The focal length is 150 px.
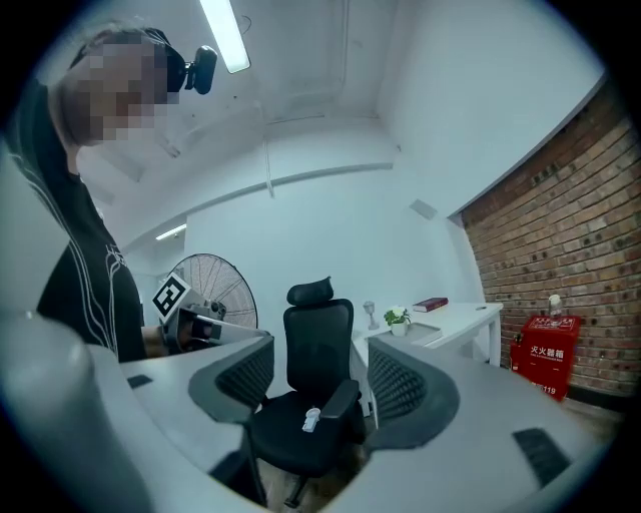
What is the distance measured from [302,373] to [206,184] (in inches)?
73.78

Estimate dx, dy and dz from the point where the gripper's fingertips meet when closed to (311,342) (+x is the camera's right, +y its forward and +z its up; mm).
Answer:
(-51, 739, -452)

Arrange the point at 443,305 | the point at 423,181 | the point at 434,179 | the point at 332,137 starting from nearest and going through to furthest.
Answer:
the point at 443,305 → the point at 434,179 → the point at 423,181 → the point at 332,137

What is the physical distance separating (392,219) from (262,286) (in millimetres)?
1190

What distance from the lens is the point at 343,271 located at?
3.700 ft

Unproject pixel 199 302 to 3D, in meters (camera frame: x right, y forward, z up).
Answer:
(-0.205, 0.210, -0.074)

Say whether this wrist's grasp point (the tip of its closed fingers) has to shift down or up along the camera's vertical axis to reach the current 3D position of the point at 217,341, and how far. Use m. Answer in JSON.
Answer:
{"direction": "down", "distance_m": 0.061}

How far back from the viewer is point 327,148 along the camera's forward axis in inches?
51.85

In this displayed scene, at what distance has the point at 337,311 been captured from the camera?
2.779ft

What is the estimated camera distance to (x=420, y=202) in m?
1.111

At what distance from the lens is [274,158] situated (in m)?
1.298

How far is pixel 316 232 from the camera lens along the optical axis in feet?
3.906

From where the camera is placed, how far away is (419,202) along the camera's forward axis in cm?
111.7

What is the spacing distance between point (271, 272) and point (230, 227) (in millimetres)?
568

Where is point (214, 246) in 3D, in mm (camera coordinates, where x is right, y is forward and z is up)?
(-943, 1176, 102)

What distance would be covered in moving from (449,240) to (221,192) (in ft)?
6.785

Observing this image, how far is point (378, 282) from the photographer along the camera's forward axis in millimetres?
1103

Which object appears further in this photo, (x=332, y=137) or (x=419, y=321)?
(x=332, y=137)

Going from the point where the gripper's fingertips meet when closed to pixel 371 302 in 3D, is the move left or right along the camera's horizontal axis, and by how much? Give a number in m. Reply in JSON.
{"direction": "right", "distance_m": 0.319}

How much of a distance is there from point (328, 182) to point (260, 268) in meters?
0.944

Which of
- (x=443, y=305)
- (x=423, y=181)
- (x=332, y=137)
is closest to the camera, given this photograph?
(x=443, y=305)

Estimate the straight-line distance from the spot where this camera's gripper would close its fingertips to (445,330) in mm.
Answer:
751

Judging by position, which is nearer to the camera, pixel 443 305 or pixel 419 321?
pixel 419 321

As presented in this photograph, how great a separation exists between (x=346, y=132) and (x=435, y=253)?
5.042 ft

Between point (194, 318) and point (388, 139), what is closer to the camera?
point (194, 318)

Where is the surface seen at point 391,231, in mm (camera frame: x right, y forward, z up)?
(579, 1186, 221)

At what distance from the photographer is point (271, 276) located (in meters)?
1.123
